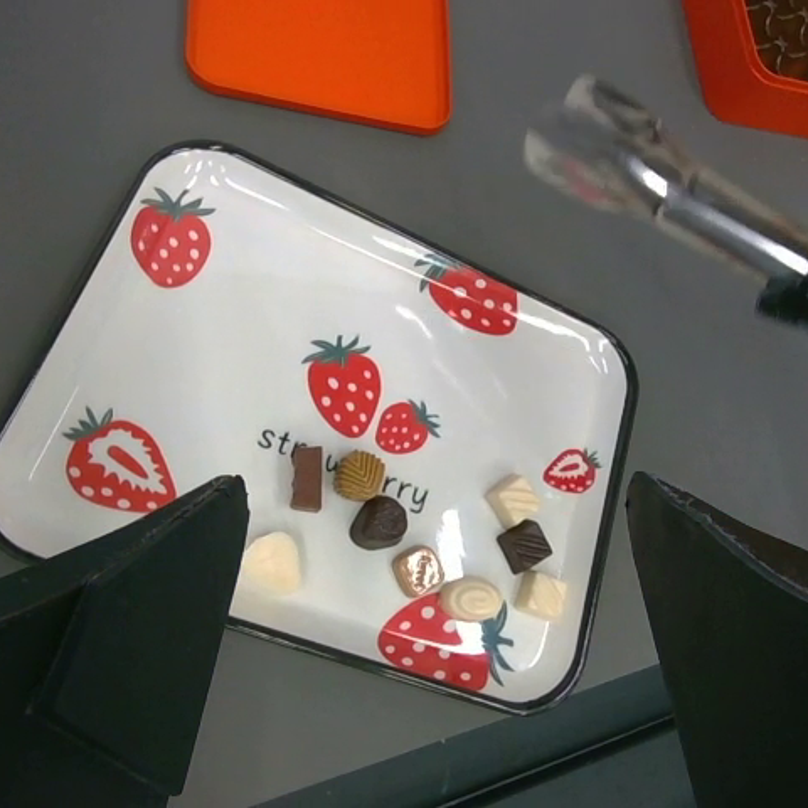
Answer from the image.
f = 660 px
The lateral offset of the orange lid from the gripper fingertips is 3.2 in left.
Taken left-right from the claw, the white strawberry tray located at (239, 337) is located 4.6 in left.
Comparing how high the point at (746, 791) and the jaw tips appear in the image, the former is lower.
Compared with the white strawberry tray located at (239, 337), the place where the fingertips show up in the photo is lower.
